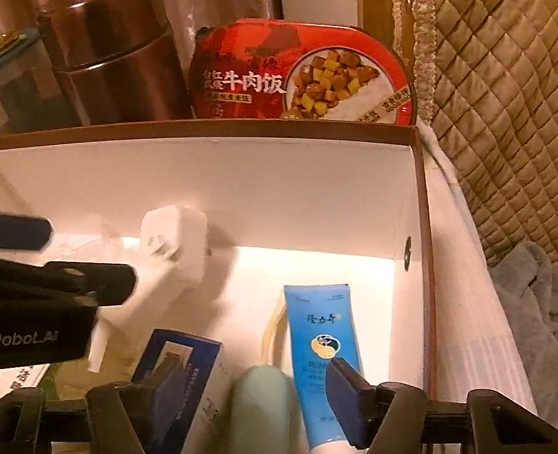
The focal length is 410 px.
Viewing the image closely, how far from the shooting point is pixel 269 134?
0.24 meters

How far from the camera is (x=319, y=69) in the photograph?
330 millimetres

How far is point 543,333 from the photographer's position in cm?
39.9

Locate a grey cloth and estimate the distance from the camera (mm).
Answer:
[537, 315], 433 mm

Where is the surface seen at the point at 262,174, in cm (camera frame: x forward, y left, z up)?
(26.4, 1.0, 3.3)

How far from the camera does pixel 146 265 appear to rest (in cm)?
27.2

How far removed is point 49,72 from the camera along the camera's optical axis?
1.129ft

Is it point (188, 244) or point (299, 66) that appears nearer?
point (188, 244)

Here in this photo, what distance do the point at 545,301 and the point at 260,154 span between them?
1.441 feet

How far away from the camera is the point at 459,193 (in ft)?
1.17

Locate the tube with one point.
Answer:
(320,342)

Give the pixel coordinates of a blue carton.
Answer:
[202,363]

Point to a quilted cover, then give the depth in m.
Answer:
(537,73), 0.386 m

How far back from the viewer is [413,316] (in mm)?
187

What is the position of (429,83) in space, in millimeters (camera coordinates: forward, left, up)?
(399, -156, 151)

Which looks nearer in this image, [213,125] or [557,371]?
[213,125]

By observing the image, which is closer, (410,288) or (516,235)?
(410,288)

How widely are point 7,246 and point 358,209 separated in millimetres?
209

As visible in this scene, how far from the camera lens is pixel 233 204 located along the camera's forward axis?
0.29 metres

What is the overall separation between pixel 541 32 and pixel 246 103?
332mm

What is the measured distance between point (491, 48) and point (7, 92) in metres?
0.48
